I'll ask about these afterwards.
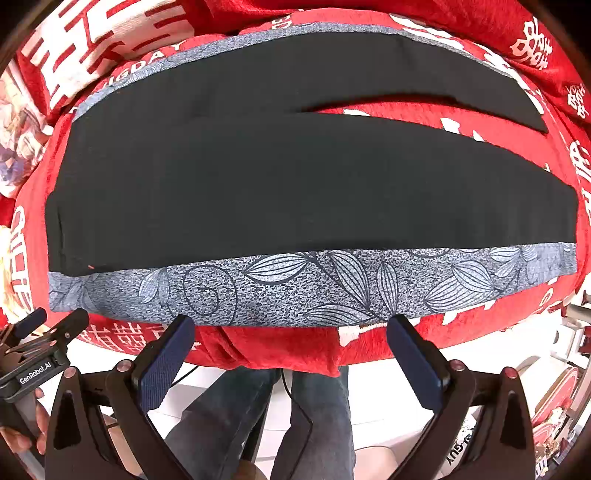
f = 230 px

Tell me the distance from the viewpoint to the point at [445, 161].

152 mm

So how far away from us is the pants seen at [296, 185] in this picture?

170 mm

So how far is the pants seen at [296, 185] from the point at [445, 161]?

136 mm

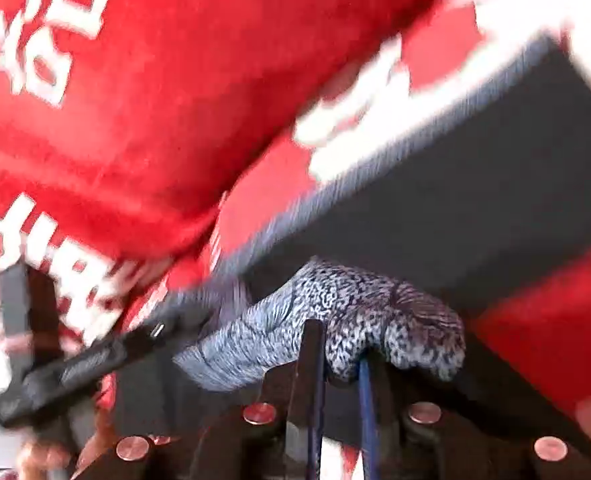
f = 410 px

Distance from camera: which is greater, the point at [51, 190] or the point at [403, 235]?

The point at [51, 190]

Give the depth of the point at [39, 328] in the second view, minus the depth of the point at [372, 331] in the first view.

39 mm

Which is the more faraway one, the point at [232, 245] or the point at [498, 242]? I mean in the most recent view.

The point at [232, 245]

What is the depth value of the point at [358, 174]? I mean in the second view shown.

307 mm

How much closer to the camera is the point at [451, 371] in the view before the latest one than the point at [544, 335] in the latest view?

111 mm

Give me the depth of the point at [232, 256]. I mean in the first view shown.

178 mm

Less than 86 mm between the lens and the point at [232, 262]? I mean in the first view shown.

No

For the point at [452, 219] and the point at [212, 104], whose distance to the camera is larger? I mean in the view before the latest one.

The point at [212, 104]

